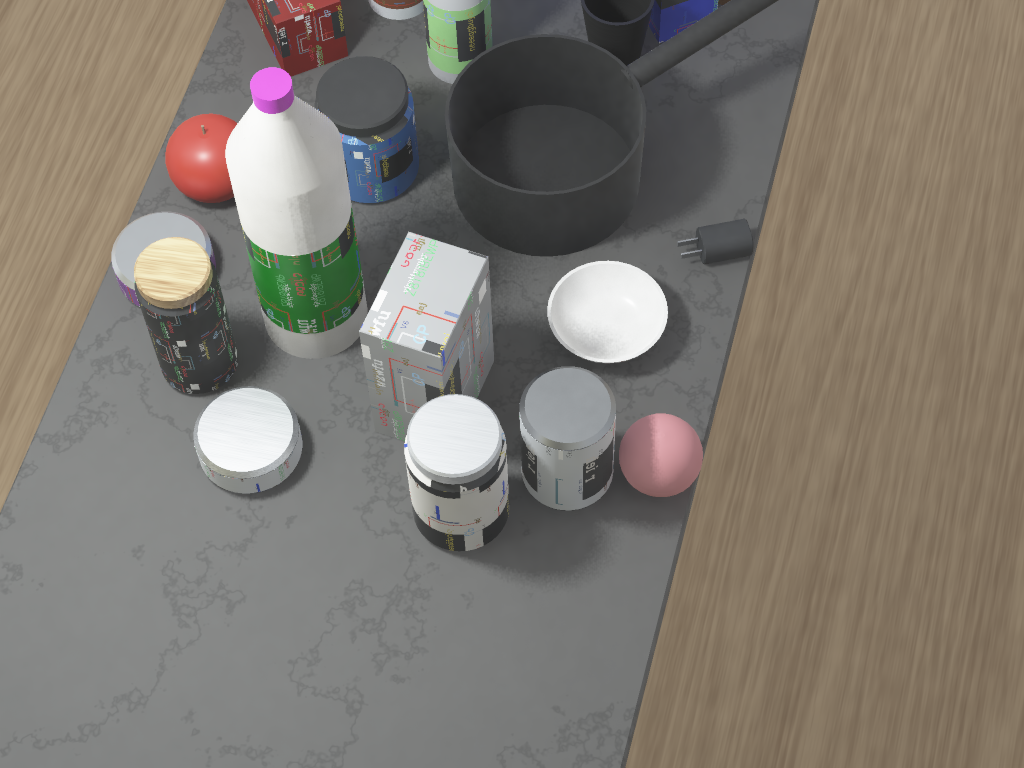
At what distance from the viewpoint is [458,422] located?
1.529 m

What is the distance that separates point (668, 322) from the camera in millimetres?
1720

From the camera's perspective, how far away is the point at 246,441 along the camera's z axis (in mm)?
1631

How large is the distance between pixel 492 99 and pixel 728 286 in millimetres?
272

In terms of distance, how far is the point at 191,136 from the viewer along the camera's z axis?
1741 millimetres

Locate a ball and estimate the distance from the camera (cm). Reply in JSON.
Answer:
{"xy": [660, 455], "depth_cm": 158.5}

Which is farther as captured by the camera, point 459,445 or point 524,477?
point 524,477

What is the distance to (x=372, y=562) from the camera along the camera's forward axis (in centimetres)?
161.3

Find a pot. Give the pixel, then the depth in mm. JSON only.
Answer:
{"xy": [559, 134], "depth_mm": 1817}

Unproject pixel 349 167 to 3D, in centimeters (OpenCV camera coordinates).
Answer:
(-13.9, -18.5, 174.0)

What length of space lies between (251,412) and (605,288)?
1.047ft

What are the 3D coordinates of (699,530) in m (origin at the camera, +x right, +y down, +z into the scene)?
(0.242, 0.189, 2.631)

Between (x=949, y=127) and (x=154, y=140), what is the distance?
1155 millimetres

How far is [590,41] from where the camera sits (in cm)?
183.5

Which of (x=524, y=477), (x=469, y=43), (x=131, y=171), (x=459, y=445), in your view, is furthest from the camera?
(x=131, y=171)

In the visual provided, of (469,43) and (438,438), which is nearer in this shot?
(438,438)

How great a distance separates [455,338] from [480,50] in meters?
0.380

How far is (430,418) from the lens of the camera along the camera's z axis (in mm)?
1531

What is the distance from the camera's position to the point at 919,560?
2.603 meters
